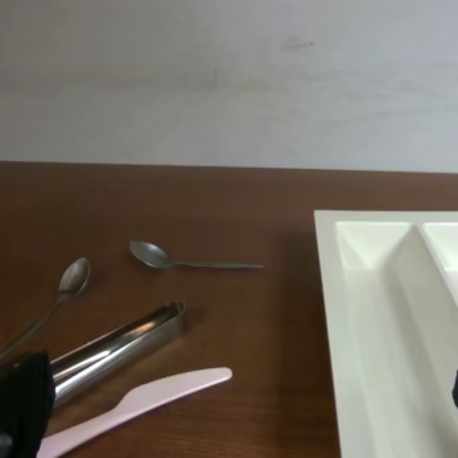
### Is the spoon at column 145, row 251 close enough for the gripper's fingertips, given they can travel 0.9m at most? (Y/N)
Y

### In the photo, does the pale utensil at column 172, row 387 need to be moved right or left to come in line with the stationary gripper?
right

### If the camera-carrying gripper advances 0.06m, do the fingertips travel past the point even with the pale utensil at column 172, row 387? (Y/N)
N

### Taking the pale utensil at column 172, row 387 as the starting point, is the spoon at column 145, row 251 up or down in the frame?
up

